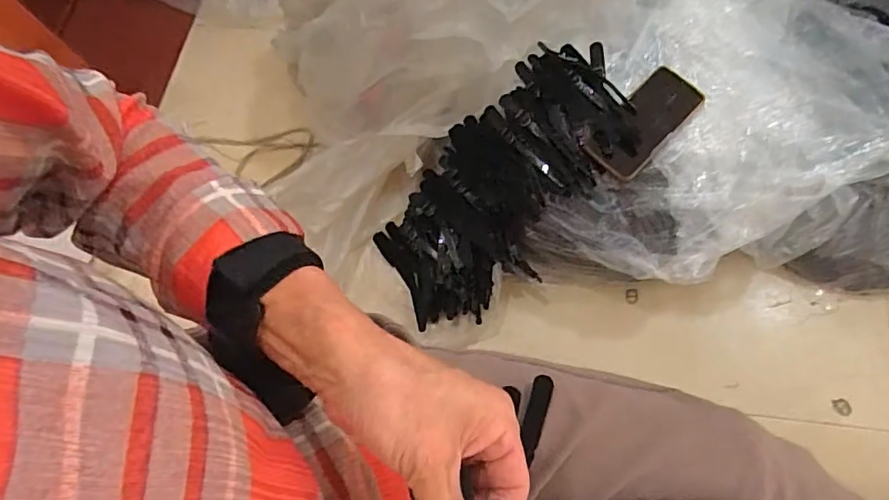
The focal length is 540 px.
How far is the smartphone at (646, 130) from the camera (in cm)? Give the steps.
Edge pixels: (685, 79), (601, 169)
Actual span across the line of sight ~ 15.6 cm
Span in the image = sqrt((685 - 601)**2 + (169 - 79)**2) = 123 px
Distance from the camera = focal length * actual span / span in the image = 540 * 15.6 / 123 = 68.5 cm
